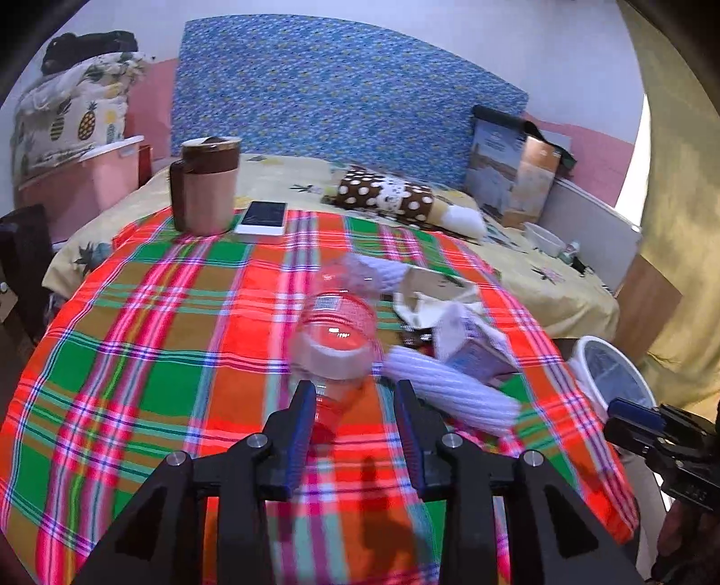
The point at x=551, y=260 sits 97.4 centimetres from the camera.
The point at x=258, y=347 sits 21.2 centimetres from the camera.
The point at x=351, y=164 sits 134.5 centimetres from the camera.
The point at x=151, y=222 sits 35.4 centimetres from the camera.
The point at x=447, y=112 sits 124.3 centimetres from the camera.
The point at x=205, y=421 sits 14.8 centimetres from the camera.
